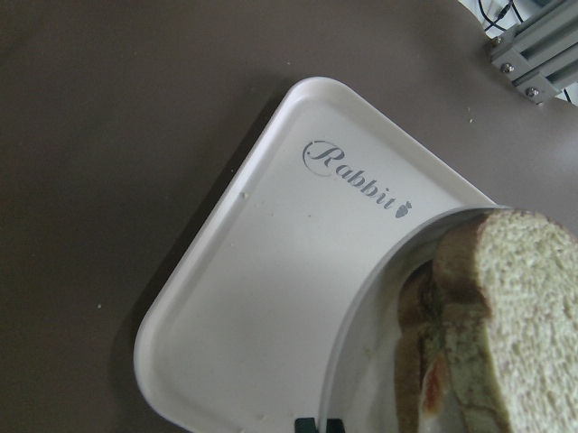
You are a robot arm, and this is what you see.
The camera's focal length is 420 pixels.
[request] Which would the camera see as farther away: the spot at pixel (445, 278) or the spot at pixel (321, 72)? Answer in a sentence.
[reply] Of the spot at pixel (445, 278) and the spot at pixel (321, 72), the camera is farther from the spot at pixel (321, 72).
[request] If you measured from the camera, would the spot at pixel (410, 136) or the spot at pixel (401, 281) be closer? Answer in a sentence.
[reply] Depth-wise, of the spot at pixel (410, 136) and the spot at pixel (401, 281), the nearer is the spot at pixel (401, 281).
[request] Roughly how far is the spot at pixel (445, 278) from the spot at pixel (401, 281) in the actual scene? Answer in a sentence.
[reply] The spot at pixel (445, 278) and the spot at pixel (401, 281) are 0.025 meters apart.
[request] Does the spot at pixel (163, 363) or the spot at pixel (450, 262) sit farther from the camera? Answer in a sentence.
[reply] Of the spot at pixel (163, 363) and the spot at pixel (450, 262), the camera is farther from the spot at pixel (163, 363).
[request] Estimate the distance between the camera and the spot at pixel (355, 317). Answer in a sentence.
[reply] The camera is separated from the spot at pixel (355, 317) by 0.196 meters.
[request] Let me check the distance from the spot at pixel (163, 363) to the spot at pixel (410, 136). Answer in a sentence.
[reply] The spot at pixel (163, 363) and the spot at pixel (410, 136) are 0.219 meters apart.
